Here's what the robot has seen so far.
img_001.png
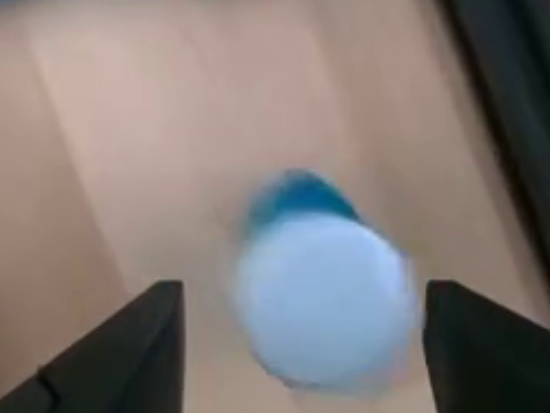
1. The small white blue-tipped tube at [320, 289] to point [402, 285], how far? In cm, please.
It's about 1.1cm.
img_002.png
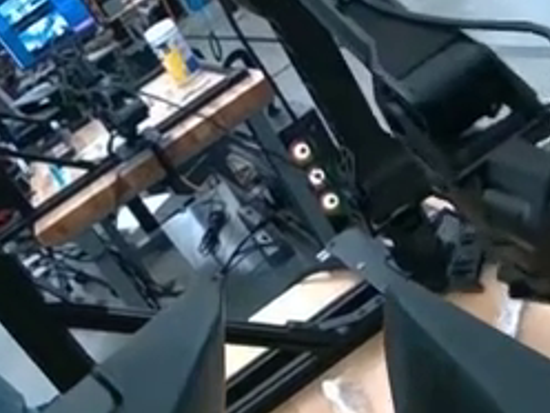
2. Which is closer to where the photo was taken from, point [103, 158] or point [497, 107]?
Closer: point [497, 107]
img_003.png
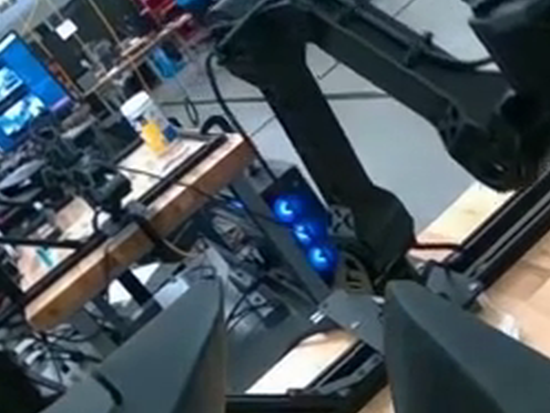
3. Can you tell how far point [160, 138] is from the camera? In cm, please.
About 249.3cm.
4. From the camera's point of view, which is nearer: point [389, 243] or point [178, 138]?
The closer one is point [389, 243].
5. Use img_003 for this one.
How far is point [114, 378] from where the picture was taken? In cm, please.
7.2cm.
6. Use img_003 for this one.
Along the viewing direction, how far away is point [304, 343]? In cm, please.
I'd say 92.8cm.
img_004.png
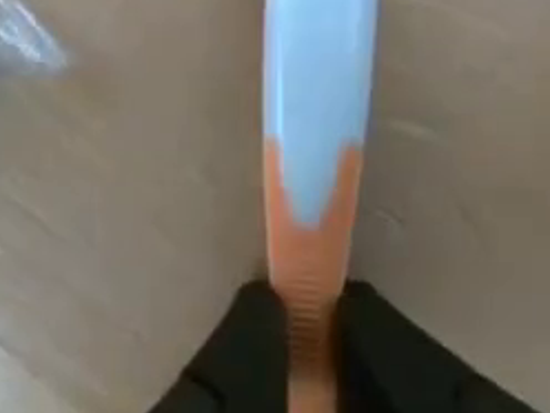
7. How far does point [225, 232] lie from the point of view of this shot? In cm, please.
Maybe 9.9cm.
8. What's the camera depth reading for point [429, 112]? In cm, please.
Estimated at 9.3cm.
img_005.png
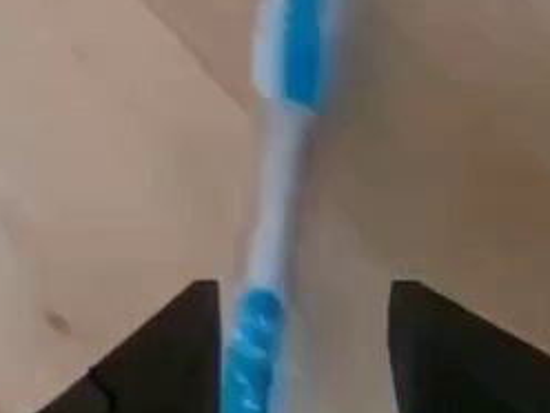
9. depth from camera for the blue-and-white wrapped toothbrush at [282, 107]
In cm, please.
Maybe 12.8cm.
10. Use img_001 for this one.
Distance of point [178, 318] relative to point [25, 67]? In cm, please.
Roughly 11.1cm in a straight line.
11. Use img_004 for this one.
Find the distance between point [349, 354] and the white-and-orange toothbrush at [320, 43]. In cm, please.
Roughly 3.7cm in a straight line.
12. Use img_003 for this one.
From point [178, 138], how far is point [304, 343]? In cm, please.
~160.1cm
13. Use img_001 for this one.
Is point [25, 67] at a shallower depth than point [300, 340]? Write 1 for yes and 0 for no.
0
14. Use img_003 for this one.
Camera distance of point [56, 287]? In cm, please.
It's 192.3cm away.
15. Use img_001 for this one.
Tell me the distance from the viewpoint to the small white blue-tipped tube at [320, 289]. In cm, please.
Close to 9.3cm.
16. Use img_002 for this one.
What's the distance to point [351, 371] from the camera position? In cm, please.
It's about 73.7cm away.
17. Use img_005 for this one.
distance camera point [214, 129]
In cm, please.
13.8cm.
